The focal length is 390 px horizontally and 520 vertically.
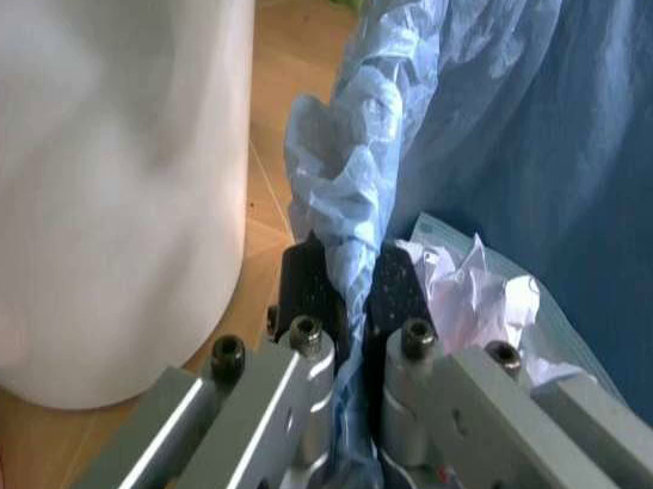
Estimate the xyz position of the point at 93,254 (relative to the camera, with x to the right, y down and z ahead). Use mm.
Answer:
(-157, 5, 252)

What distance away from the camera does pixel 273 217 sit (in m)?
0.561

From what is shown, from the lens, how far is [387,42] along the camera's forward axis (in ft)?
0.406

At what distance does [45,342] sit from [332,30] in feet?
2.133

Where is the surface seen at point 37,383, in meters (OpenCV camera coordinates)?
(-0.274, 0.099, 0.353)

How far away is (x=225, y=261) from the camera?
41.5 cm

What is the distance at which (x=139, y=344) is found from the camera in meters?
0.356

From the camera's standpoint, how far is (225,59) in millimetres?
256

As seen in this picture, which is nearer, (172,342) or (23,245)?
(23,245)

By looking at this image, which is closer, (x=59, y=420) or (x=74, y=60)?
(x=74, y=60)

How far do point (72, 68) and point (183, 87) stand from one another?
6.4 centimetres

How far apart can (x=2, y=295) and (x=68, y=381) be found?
0.131 meters

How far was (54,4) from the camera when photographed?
154mm

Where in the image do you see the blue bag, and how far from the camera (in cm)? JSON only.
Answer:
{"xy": [349, 223], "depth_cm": 11.3}

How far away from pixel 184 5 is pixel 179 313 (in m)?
0.236

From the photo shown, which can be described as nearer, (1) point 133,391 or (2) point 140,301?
(2) point 140,301

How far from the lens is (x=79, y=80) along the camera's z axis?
0.584 feet

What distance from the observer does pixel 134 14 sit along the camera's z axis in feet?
0.589
